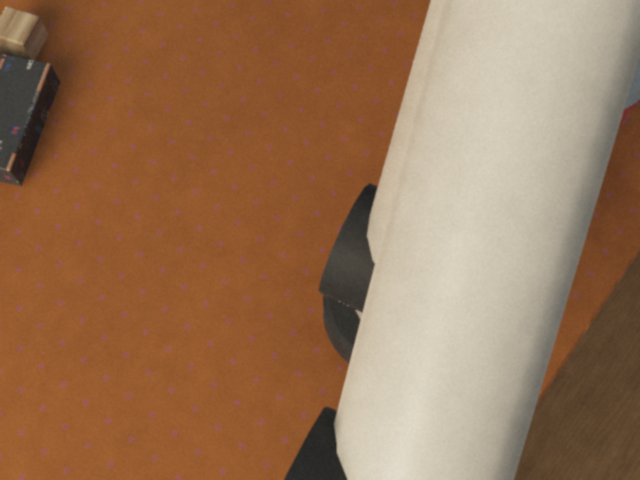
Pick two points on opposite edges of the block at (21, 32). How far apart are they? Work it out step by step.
True span ≈ 3.3 cm
Opposite edges: (14, 56), (28, 13)
Span in the image = √((28 − 14)² + (56 − 13)²) = 45 px
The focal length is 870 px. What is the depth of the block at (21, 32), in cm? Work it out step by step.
Depth = focal length × true span ÷ span in the image = 870 × 3.3 ÷ 45 = 63.8 cm
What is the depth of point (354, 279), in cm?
46.2
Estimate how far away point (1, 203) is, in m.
0.60
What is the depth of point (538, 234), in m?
0.21
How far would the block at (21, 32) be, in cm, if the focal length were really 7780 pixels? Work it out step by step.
Depth = focal length × true span ÷ span in the image = 7780 × 3.3 ÷ 45 = 570.5 cm
